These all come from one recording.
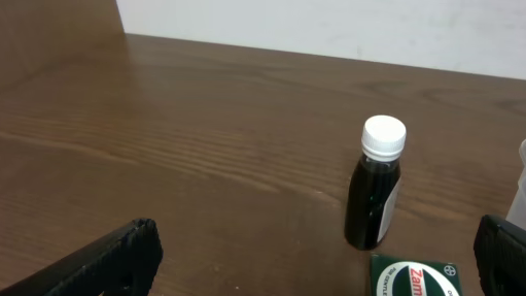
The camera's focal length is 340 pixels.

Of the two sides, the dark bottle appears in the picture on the right.
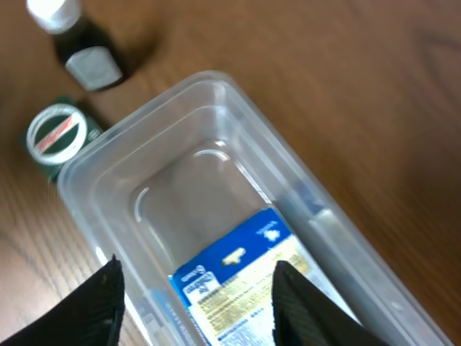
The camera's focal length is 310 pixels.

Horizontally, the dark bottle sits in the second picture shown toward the left.
